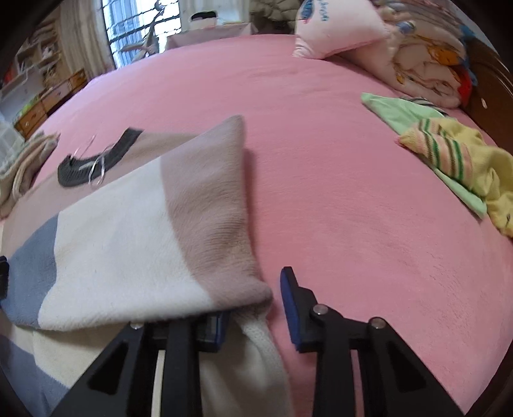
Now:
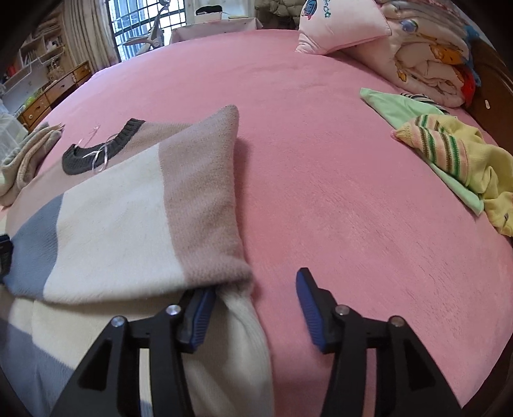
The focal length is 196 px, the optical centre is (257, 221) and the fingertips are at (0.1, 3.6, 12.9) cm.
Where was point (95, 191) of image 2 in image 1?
[93, 209]
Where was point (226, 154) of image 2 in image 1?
[237, 166]
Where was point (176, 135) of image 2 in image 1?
[180, 147]
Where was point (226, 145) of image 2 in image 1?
[236, 157]
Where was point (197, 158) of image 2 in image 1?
[205, 171]
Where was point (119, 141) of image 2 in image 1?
[117, 151]
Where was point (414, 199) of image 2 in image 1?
[422, 208]
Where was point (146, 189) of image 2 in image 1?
[149, 205]
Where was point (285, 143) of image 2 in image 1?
[292, 152]
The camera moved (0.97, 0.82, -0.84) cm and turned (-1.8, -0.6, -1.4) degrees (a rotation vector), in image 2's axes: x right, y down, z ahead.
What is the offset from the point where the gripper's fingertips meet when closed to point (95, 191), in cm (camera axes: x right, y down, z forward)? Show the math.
Same point in image 1: (93, 209)
Lens distortion: too large to triangulate
Depth ≈ 14.4 cm
Right of the camera ≈ -16.2 cm
Down from the camera ≈ -3.0 cm
From the fingertips = (right, down, depth) − fingertips = (-16.2, -3.0, 14.4) − (0.1, 3.6, 12.9) = (-16.3, -6.6, 1.5) cm
If I closed now, would that point be between the fingertips? no
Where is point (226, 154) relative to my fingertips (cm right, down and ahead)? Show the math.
Same point in image 1: (237, 166)
Lens distortion: too large to triangulate
Depth ≈ 14.4 cm
Right of the camera ≈ -2.4 cm
Down from the camera ≈ -5.2 cm
From the fingertips = (right, down, depth) − fingertips = (-2.4, -5.2, 14.4) − (0.1, 3.6, 12.9) = (-2.5, -8.8, 1.5) cm
If I closed now, would that point be between the fingertips? no
